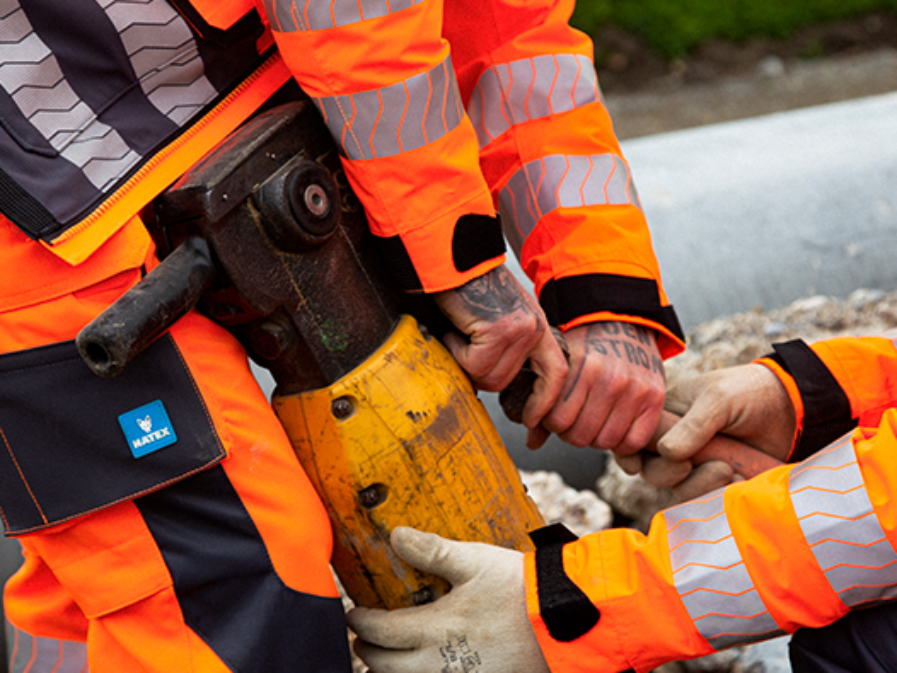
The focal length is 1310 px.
depth from camera for the cargo pocket at column 75, row 430
In cm, please. Return JSON. -> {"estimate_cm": 90.9}
Roughly how long would you say the jacket cuff at column 613, row 305 is? In cm, please. Return JSON. -> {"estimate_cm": 13.0}
For my depth test, please say which of the jacket cuff at column 613, row 305 and the yellow hydraulic tool at column 326, row 350 is the farther object. Return JSON. -> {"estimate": "jacket cuff"}
